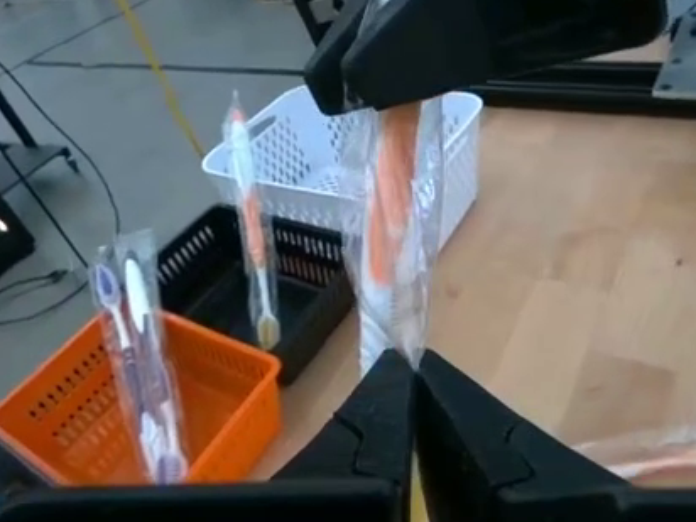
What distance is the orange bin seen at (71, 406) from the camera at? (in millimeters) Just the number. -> 359
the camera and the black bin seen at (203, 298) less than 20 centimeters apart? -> no
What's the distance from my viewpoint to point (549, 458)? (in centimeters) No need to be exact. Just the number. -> 6
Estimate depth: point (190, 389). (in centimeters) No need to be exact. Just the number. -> 37
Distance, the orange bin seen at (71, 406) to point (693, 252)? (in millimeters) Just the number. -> 429
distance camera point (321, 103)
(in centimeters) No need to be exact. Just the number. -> 12
